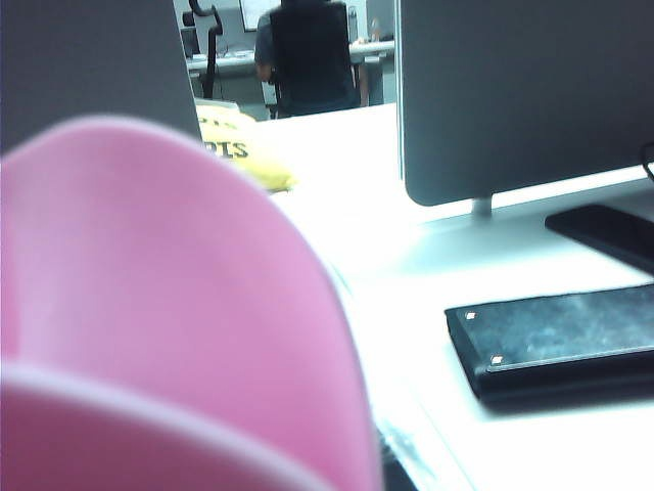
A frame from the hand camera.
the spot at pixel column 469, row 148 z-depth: 20 inches
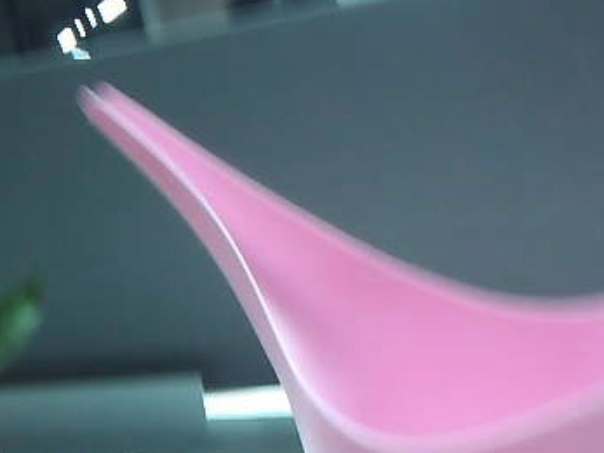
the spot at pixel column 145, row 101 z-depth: 27 inches
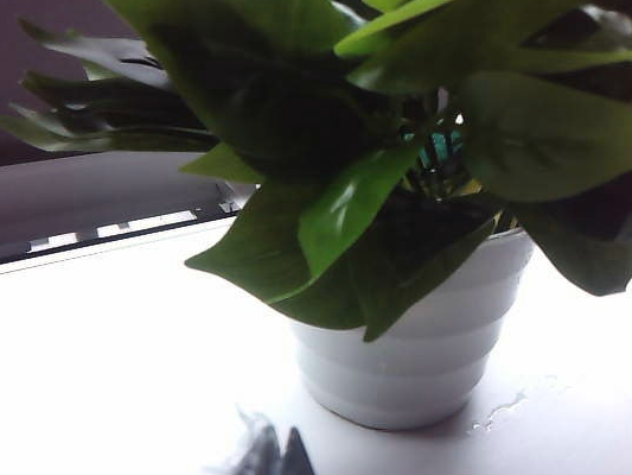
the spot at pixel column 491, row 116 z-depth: 5 inches
